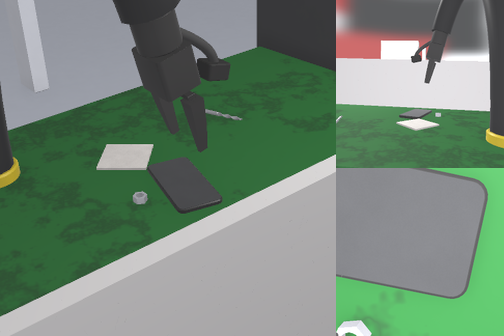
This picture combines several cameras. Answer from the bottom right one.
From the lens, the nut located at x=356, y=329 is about twenty centimetres away.
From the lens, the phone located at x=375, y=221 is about nineteen centimetres away.
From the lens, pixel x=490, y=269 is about nineteen centimetres away.
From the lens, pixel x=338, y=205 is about nineteen centimetres away.
